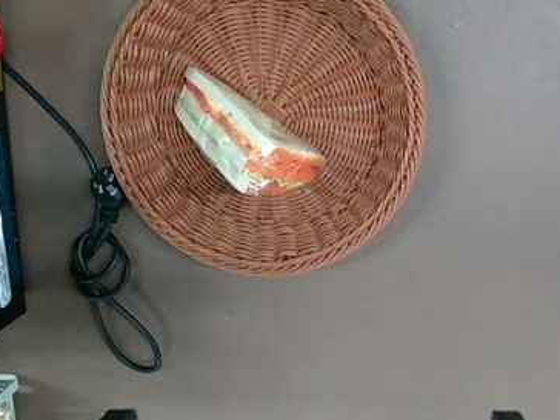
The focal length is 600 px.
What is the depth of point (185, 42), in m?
0.559
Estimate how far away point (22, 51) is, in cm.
57.2
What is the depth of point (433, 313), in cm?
64.8
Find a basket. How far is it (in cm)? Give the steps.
Position in the image: (276, 22)
Edges: (102, 110), (423, 110)
Apparent size = 423 - 102 = 321 px
Actual size: about 28.8 cm
Depth = focal length * actual size / apparent size = 600 * 28.8 / 321 = 53.8 cm
